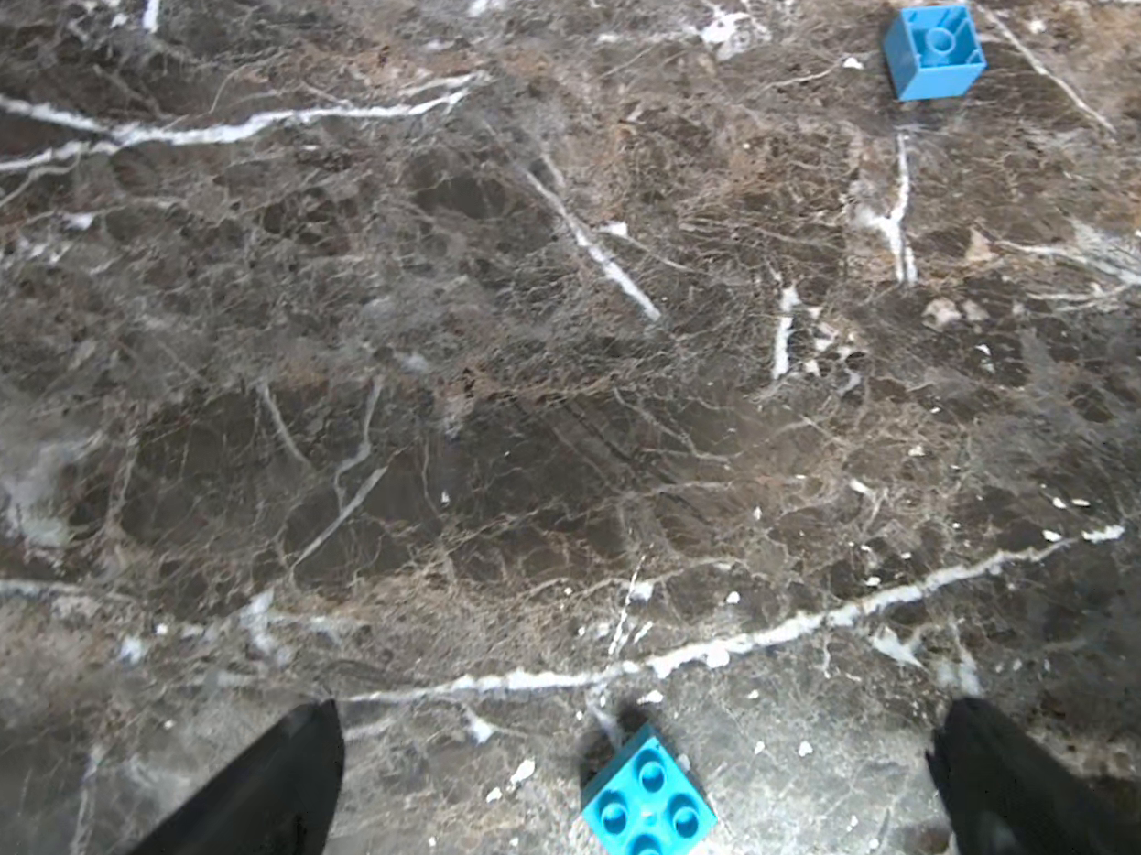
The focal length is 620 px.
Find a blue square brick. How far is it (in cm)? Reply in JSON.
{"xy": [647, 816], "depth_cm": 19.4}
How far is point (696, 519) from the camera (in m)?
0.238
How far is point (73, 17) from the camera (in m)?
0.277
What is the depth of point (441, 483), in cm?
23.6
